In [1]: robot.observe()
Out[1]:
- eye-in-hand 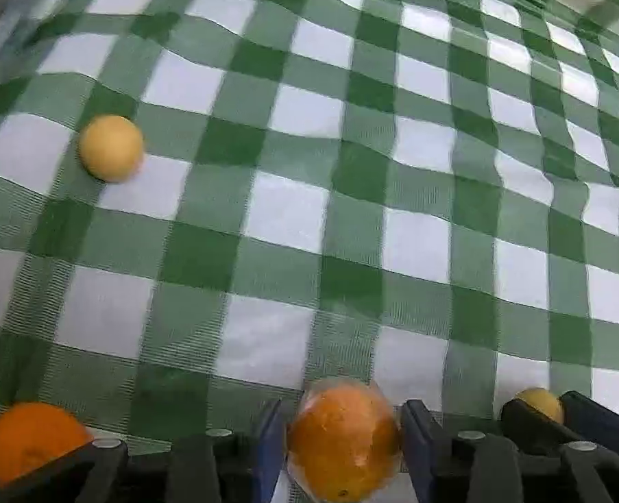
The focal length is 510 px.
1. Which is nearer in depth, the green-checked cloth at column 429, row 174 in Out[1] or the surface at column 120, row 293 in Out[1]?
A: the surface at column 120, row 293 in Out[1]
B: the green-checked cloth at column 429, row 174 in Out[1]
A
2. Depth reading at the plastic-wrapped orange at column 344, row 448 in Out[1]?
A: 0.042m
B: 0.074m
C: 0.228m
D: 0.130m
D
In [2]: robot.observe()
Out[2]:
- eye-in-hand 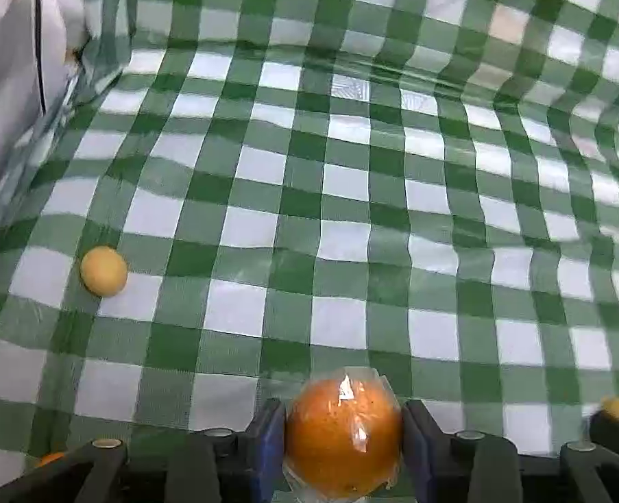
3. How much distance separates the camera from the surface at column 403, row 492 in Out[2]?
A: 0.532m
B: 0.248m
B
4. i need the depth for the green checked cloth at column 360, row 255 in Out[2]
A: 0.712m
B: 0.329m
B
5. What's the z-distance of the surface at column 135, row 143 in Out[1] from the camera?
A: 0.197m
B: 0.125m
A
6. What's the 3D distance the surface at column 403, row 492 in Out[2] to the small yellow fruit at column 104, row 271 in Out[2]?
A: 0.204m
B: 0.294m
A
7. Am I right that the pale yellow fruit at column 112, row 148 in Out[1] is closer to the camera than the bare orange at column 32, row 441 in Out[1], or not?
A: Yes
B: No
B
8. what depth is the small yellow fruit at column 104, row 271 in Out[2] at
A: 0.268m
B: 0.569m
A
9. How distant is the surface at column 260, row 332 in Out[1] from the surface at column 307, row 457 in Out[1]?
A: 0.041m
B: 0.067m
B
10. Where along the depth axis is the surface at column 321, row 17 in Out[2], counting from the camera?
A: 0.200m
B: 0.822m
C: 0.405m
C
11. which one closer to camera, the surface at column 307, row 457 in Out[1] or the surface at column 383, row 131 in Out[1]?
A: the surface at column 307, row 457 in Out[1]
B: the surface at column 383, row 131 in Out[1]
A
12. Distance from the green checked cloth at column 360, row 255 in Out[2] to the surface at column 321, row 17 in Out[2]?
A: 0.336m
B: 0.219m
B
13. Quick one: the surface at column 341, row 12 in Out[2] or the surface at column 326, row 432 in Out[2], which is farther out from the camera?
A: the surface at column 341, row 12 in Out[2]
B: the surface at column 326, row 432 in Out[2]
A
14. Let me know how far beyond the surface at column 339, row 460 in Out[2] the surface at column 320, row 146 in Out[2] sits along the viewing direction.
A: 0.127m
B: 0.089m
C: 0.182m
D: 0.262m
D
